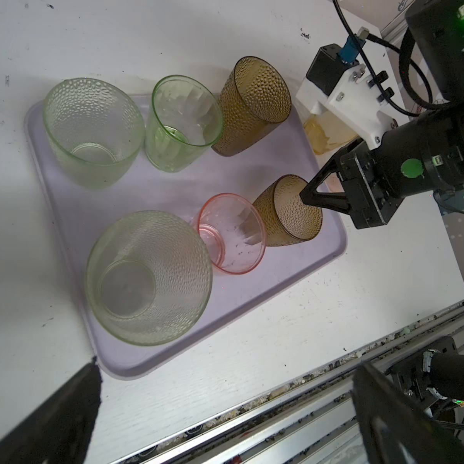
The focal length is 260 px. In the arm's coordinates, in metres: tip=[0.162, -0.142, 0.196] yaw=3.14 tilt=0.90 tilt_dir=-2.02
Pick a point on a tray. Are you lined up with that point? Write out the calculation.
Tray: at (148, 189)
Going straight down, the gripper lands at: (131, 341)
Error right in the picture ≈ 0.004 m
Error up in the picture ≈ 0.151 m
Picture right, in the arm's axes = (cos(yaw), sin(yaw)) = (cos(3.14), sin(3.14)) = (-1.000, 0.002)
Picture up, in the arm's axes = (-sin(yaw), cos(yaw)) = (-0.002, -1.000)
Move = error right × picture right + error up × picture up = 0.004 × (-1.000, 0.002) + 0.151 × (-0.002, -1.000) = (-0.004, -0.151) m
Target = tip + move = (0.162, -0.142) + (-0.004, -0.151) = (0.158, -0.293) m
Distance to move = √((-0.004)² + (-0.151)²) = 0.151 m
Lined up (within 0.02 m)? 0.151 ≥ 0.02, so no
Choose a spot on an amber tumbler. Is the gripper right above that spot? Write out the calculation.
Amber tumbler: at (246, 118)
Going straight down, the gripper lands at: (131, 341)
Error right in the picture ≈ 0.083 m
Error up in the picture ≈ 0.208 m
Picture right, in the arm's axes = (cos(yaw), sin(yaw)) = (cos(3.14), sin(3.14)) = (-1.000, 0.002)
Picture up, in the arm's axes = (-sin(yaw), cos(yaw)) = (-0.002, -1.000)
Move = error right × picture right + error up × picture up = 0.083 × (-1.000, 0.002) + 0.208 × (-0.002, -1.000) = (-0.083, -0.208) m
Target = tip + move = (0.162, -0.142) + (-0.083, -0.208) = (0.079, -0.350) m
Distance to move = √((-0.083)² + (-0.208)²) = 0.224 m
Lined up (within 0.02 m)? 0.224 ≥ 0.02, so no
